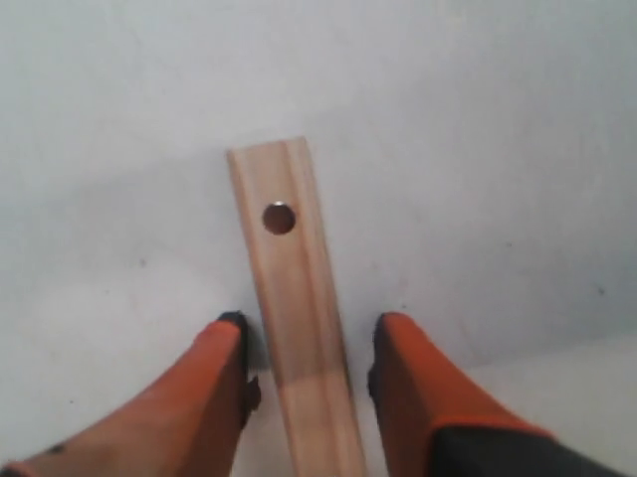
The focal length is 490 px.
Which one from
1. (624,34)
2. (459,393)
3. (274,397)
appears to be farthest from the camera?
(274,397)

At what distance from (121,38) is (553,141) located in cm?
10.0

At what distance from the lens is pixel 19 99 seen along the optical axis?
0.378ft

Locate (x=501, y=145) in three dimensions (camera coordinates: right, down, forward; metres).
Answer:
(0.042, -0.016, 0.112)

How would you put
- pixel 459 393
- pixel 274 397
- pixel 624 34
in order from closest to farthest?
pixel 459 393, pixel 624 34, pixel 274 397

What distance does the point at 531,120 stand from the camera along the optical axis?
0.362 feet

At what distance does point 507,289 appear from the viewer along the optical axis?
0.121 meters

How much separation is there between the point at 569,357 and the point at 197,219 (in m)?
0.099

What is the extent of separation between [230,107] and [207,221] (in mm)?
28

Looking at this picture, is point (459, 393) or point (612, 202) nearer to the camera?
point (459, 393)

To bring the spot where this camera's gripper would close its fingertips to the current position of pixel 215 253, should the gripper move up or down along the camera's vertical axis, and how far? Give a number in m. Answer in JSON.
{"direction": "up", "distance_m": 0.023}

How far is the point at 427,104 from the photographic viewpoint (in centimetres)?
11.1

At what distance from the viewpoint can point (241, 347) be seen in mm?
104

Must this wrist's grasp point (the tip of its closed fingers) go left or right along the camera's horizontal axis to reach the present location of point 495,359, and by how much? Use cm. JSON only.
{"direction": "right", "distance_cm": 4.6}

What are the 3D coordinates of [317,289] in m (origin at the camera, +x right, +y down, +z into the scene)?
(0.000, 0.017, 0.118)

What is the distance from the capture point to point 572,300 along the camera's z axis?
0.120 m

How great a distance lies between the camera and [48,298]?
128 mm

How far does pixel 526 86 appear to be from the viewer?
0.356 ft

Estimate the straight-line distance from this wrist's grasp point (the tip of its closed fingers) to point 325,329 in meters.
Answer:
0.005

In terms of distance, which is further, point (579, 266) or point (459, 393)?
point (579, 266)

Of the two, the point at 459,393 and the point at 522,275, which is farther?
the point at 522,275

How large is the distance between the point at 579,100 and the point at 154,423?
4.13 inches

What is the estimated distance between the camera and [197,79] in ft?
0.368

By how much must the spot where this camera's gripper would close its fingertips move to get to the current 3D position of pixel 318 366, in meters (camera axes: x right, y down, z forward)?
(0.001, 0.005, 0.002)

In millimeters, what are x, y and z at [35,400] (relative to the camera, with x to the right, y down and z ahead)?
(-78, 51, 136)

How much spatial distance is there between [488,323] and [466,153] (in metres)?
0.043

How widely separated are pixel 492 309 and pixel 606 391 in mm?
37
